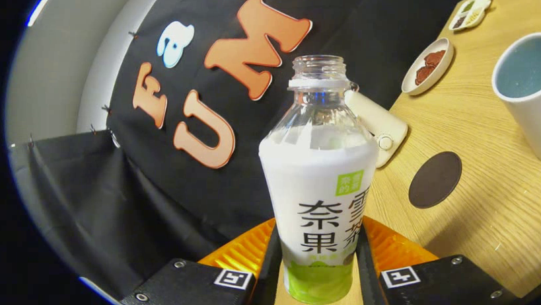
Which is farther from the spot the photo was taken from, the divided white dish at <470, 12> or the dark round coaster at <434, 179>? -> divided white dish
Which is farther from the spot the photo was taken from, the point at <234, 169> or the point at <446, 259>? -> point at <234, 169>
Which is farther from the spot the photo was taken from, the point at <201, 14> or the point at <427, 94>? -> point at <201, 14>
